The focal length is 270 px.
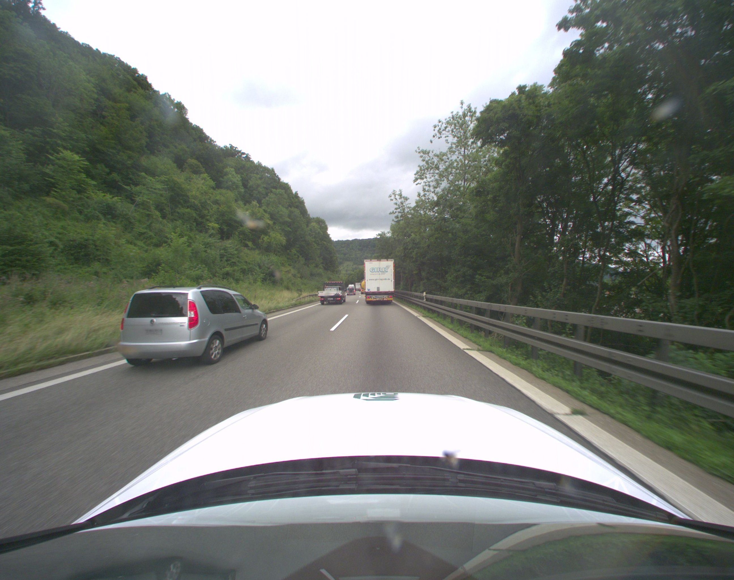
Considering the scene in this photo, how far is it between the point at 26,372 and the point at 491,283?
1907 centimetres

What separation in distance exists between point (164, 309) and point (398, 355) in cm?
437

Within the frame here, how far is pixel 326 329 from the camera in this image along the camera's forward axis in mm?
10227

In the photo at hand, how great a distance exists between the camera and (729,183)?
564 centimetres

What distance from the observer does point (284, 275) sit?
59.6 m

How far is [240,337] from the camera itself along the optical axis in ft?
22.5

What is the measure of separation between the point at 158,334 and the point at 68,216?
43727 millimetres

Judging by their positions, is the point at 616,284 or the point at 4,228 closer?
the point at 616,284

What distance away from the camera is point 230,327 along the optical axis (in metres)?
6.33

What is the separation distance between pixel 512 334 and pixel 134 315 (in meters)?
7.16

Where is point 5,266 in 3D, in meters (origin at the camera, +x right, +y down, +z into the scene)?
(-22.64, -1.35, 16.94)

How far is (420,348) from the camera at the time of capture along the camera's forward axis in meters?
6.87

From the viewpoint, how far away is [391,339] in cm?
819

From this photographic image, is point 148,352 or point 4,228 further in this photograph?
point 4,228

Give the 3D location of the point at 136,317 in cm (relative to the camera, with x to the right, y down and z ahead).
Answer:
(-353, 43, 412)

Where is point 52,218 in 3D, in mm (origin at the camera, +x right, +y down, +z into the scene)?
(-35553, -7685, 30555)

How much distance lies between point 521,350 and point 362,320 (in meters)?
7.63

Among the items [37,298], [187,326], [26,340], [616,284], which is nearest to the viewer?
[187,326]

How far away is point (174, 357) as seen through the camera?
4.50 metres

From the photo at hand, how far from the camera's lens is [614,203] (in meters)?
10.7

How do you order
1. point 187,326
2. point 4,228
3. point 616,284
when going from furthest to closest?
point 4,228
point 616,284
point 187,326

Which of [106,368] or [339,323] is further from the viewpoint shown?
[339,323]

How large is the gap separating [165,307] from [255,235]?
68320mm
